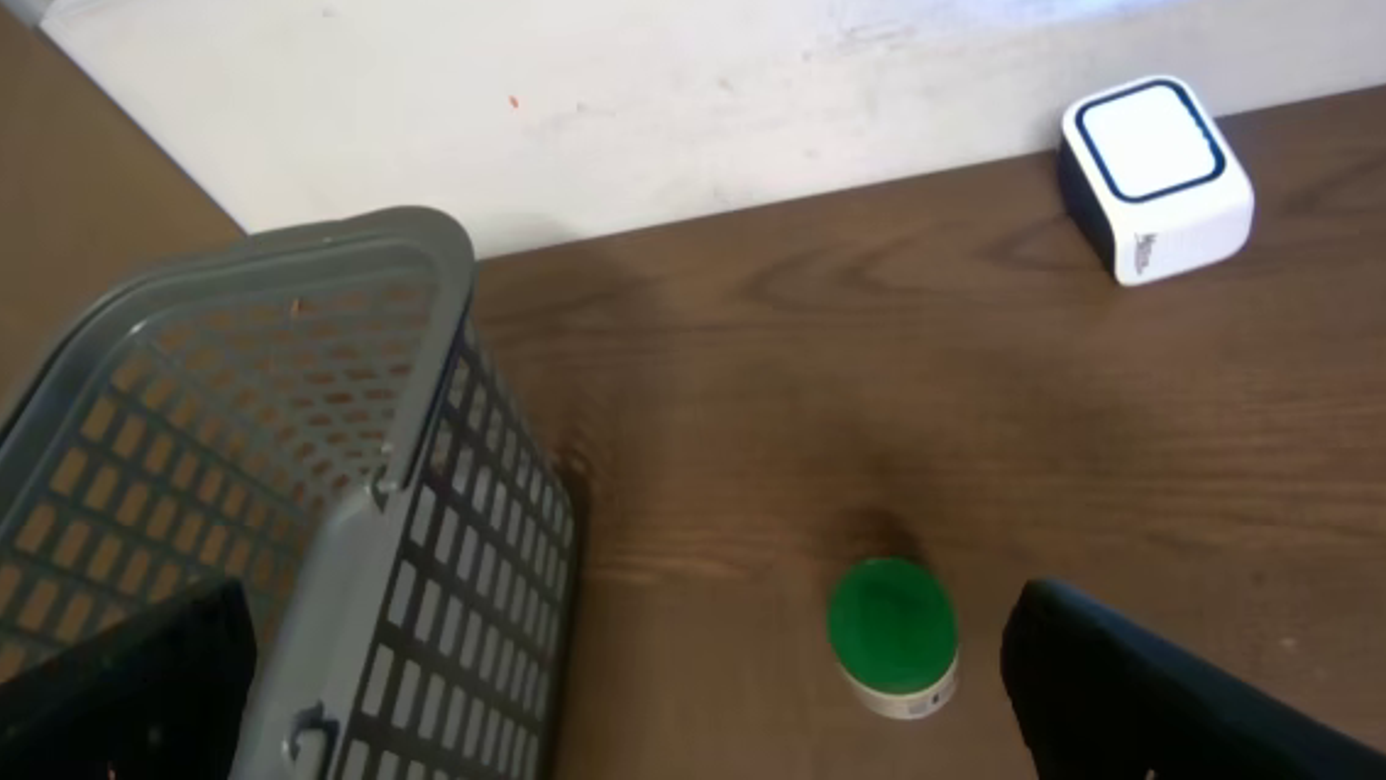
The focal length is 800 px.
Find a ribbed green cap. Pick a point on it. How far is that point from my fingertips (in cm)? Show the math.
Where the fingertips would meet: pixel (615, 622), depth ≈ 9.5 cm
Ribbed green cap: pixel (891, 610), depth ≈ 41.5 cm
Ahead = object depth - fingertip depth = 41.5 - 9.5 = 32.0 cm
Right of the fingertips ≈ 14.1 cm
Down from the fingertips ≈ 10.7 cm
Distance = √(ahead² + right² + down²) = √(32.0² + 14.1² + 10.7²) = 36.6 cm
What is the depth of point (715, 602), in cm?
53.2
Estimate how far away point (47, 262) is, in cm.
62.8
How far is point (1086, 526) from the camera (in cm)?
48.2
